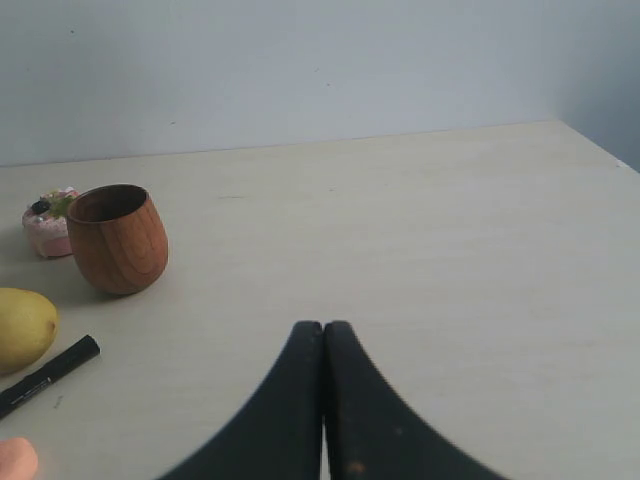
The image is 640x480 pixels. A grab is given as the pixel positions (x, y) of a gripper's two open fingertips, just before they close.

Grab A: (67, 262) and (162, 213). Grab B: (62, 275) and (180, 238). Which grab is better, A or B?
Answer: A

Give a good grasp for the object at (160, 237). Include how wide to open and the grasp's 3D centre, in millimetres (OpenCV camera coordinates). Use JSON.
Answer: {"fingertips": [[59, 250], [171, 220]], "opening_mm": 90, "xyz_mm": [-168, 12, 416]}

